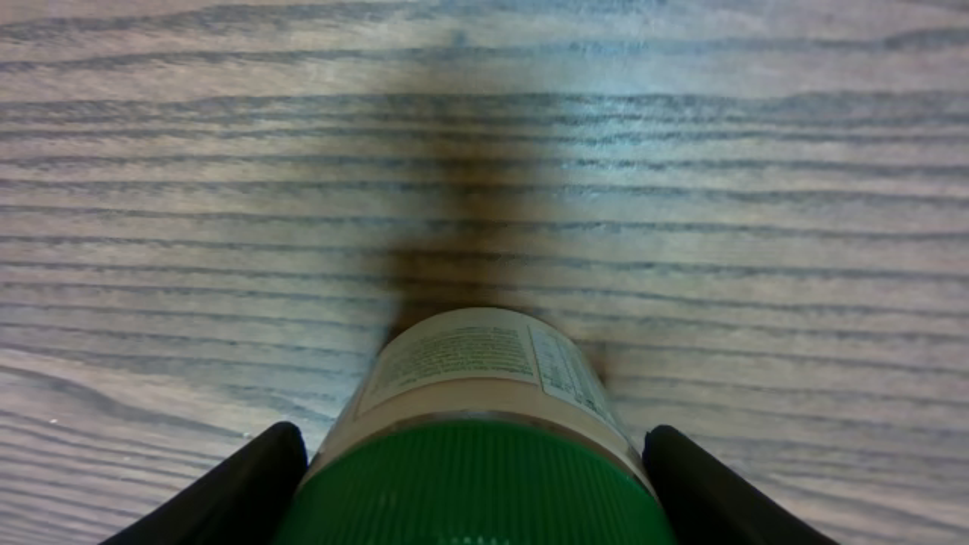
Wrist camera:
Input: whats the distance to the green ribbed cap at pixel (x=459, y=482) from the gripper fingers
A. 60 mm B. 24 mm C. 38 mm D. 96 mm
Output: C
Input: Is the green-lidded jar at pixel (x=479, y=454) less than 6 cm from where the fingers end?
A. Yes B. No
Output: A
